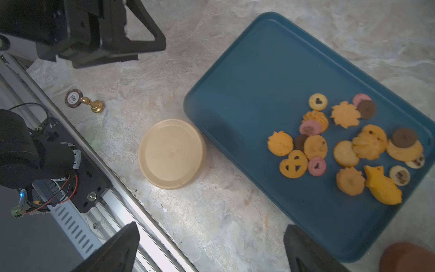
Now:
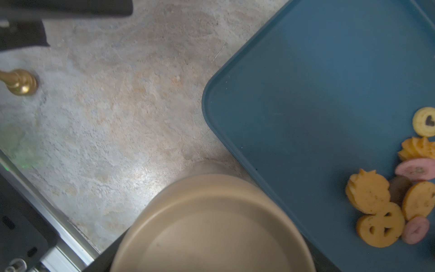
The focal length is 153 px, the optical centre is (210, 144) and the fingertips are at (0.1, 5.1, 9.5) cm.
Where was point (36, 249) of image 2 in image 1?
[100, 188]
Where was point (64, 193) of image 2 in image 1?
[114, 160]
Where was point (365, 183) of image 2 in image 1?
[276, 138]
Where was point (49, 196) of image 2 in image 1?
[107, 162]
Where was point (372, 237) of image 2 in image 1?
[288, 172]
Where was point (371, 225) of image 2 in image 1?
[286, 164]
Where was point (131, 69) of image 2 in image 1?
[148, 94]
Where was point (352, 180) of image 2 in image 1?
[269, 138]
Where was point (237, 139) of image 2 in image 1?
[204, 123]
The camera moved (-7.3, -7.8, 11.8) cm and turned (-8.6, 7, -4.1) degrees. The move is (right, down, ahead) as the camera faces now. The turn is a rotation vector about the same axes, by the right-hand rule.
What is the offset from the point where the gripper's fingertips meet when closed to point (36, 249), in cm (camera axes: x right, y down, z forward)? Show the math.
In image 1: (100, 188)
Lens distortion: small
Without the rotation = (100, 188) rotated by (8.6, -7, 4.1) degrees = (70, 158)
Parallax in y = 158 - 249 = -91 px
Pixels from centre = 158 - 144 = 14 px
Depth = (focal length × move down - pixels from centre × move ahead) / parallax = (153 × (-7.8) - 14 × 11.8) / (-91) = (-1193.4 - 165.2) / (-91) = -1358.6 / (-91) = 14.9 cm
Right of the camera ≈ -17.1 cm
Down from the camera ≈ 9.6 cm
From the fingertips = (right, down, depth) - fingertips = (-17.1, 9.6, 14.9) - (0.1, 5.1, 9.5) = (-17.2, 4.5, 5.4) cm
Between the fingers? no
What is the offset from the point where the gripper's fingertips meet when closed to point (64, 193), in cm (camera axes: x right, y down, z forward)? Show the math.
In image 1: (114, 160)
Lens distortion: small
Without the rotation = (114, 160) rotated by (8.6, -7, 4.1) degrees = (86, 129)
Parallax in y = 129 - 193 = -64 px
Pixels from centre = 129 - 144 = -15 px
Depth = (focal length × move down - pixels from centre × move ahead) / parallax = (153 × (-7.8) - (-15) × 11.8) / (-64) = (-1193.4 - (-177)) / (-64) = -1016.4 / (-64) = 15.9 cm
Right of the camera ≈ -15.3 cm
Down from the camera ≈ 4.8 cm
From the fingertips = (right, down, depth) - fingertips = (-15.3, 4.8, 15.9) - (0.1, 5.1, 9.5) = (-15.4, -0.3, 6.4) cm
Between the fingers? no
